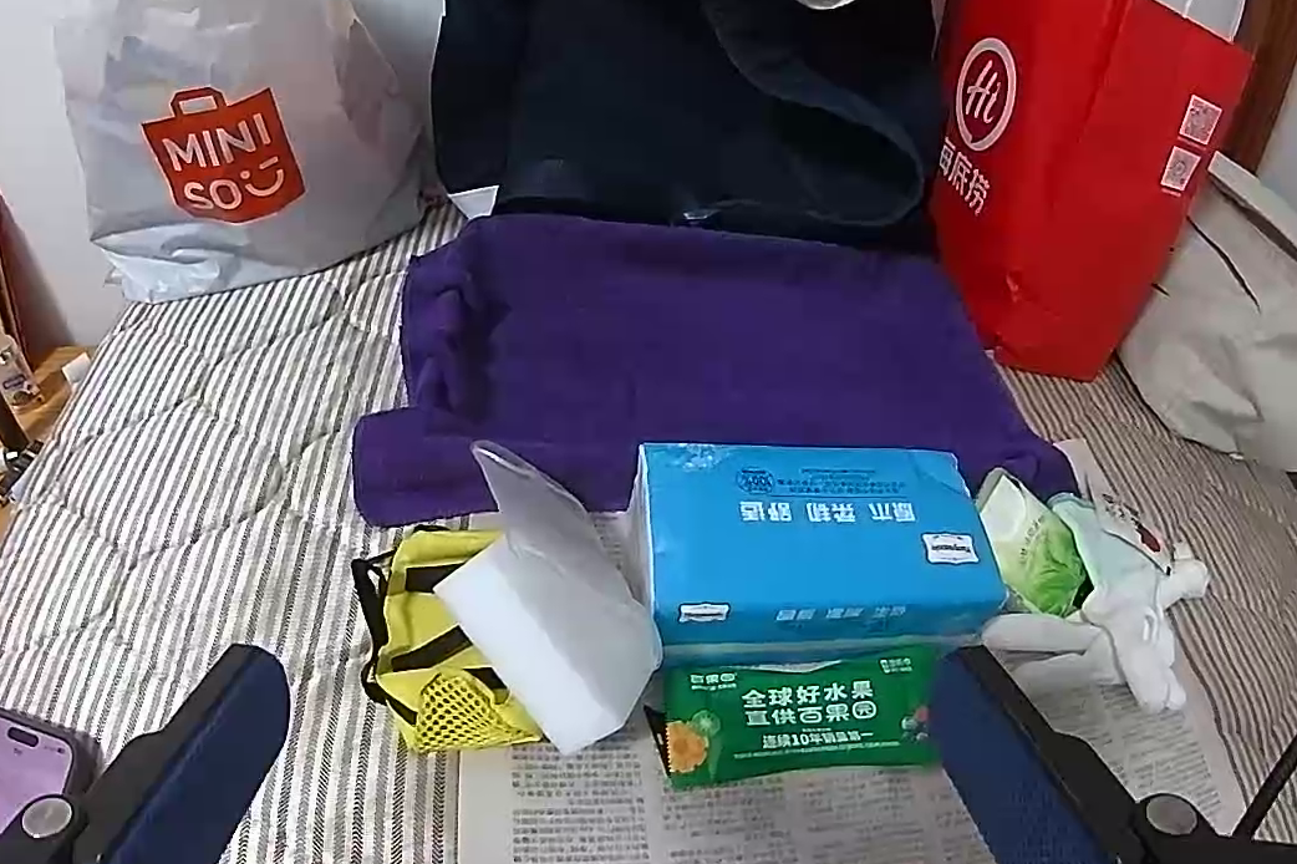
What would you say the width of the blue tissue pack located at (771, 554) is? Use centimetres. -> 9.4 cm
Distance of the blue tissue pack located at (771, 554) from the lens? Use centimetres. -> 29.5 cm
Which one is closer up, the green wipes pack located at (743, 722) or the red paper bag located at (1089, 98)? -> the green wipes pack
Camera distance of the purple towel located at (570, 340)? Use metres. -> 0.465 m
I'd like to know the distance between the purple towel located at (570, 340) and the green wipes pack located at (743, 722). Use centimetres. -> 25.7 cm
